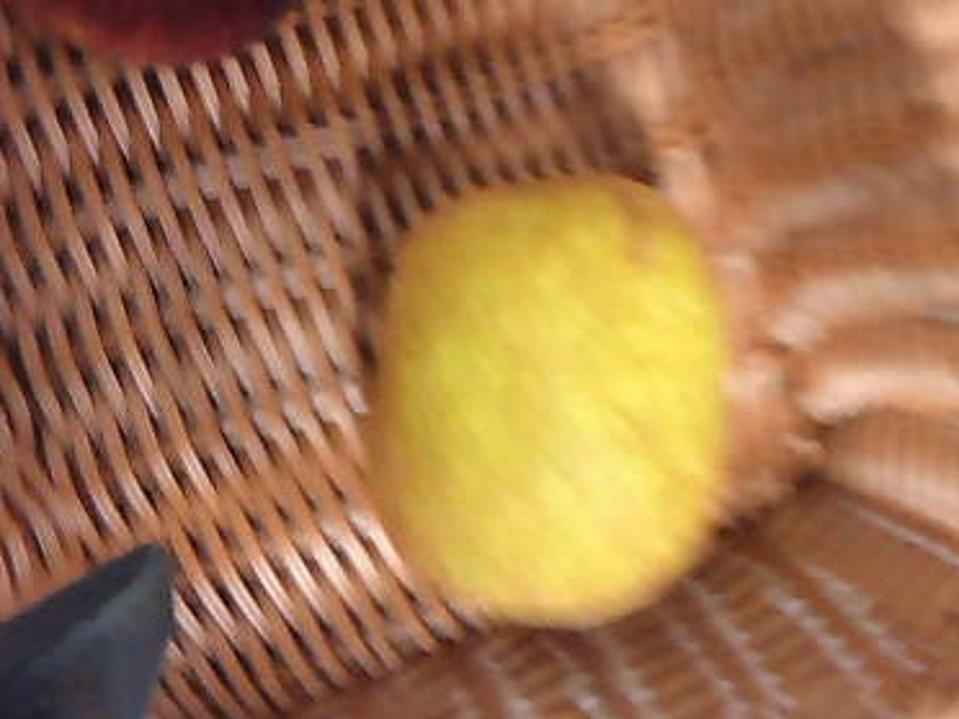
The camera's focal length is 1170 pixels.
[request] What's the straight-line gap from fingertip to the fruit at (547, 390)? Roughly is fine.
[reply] around 2 in
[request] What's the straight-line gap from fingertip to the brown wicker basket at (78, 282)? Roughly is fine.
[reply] around 5 in
